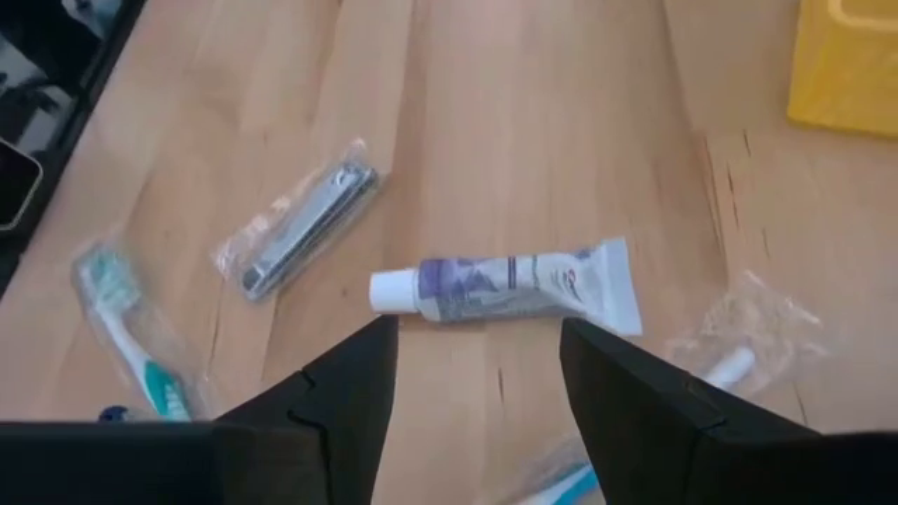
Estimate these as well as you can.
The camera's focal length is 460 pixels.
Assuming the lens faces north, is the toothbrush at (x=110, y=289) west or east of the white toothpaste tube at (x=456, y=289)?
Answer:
west
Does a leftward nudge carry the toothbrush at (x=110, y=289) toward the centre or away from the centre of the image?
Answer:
away from the centre
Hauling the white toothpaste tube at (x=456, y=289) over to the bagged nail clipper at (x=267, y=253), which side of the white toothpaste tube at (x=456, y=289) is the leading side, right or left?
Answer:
left
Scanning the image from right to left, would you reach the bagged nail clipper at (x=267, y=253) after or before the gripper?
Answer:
after
